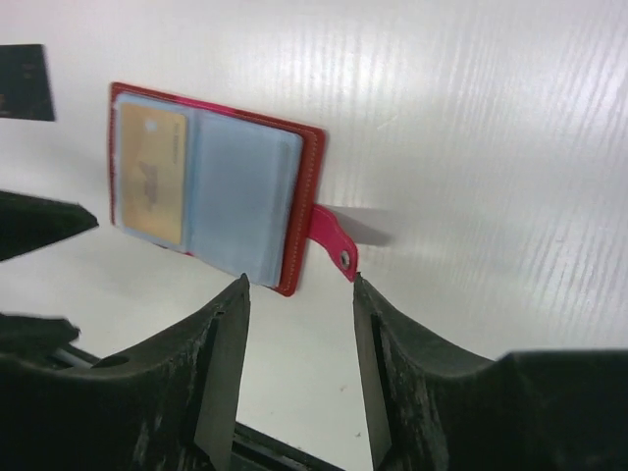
Operator: With x increasing toward the image's left edge, which of the dark VIP card at 25,87 or the wallet has the larger x?
Robot: The dark VIP card
Operator: To approach the wallet from its side facing toward the gripper, should you come in from the left or right, in the camera's view?
Robot: Right
Operator: Always grabbing the leftmost remaining item in view, which of the gold-orange credit card at 153,132 or the dark VIP card at 25,87 gets picked second?
Robot: The gold-orange credit card
Operator: If a horizontal line swept down the image from its top edge, which would it touch first, the wallet or the dark VIP card at 25,87?
Robot: The dark VIP card
